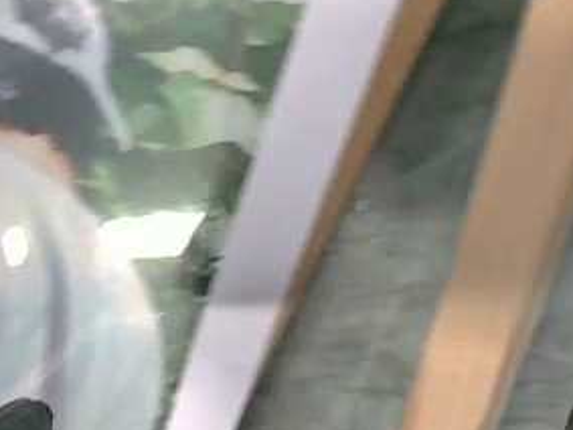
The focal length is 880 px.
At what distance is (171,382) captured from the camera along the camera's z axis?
0.179 meters

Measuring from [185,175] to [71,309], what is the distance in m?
0.042

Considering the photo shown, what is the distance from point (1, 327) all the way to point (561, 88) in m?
0.124

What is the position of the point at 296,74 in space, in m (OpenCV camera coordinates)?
(0.002, -0.022, 0.146)

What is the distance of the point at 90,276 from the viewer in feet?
0.577

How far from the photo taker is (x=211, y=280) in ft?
0.547

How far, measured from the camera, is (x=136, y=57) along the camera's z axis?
0.155 m

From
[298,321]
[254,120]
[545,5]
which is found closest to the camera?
[545,5]

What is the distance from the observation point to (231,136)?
15.4 centimetres

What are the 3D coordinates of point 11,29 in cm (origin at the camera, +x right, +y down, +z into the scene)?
(-4.8, -3.2, 16.1)

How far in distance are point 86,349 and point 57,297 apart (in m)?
0.013

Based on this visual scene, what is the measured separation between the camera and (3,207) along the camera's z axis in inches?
6.96

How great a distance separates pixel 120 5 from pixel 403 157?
5.7 centimetres

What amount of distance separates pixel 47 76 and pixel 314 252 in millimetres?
58

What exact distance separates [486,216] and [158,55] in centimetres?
6.1

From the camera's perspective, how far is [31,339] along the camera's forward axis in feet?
0.612

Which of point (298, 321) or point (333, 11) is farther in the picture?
point (298, 321)

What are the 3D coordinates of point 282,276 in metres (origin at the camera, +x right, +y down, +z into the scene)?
(-0.001, 0.011, 0.161)

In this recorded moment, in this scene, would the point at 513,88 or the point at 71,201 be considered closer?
the point at 513,88

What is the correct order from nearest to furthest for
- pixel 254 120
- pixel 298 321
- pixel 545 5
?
pixel 545 5 < pixel 254 120 < pixel 298 321

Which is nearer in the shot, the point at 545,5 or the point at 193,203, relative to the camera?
the point at 545,5

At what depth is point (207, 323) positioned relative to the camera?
0.558ft

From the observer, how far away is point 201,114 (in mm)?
155
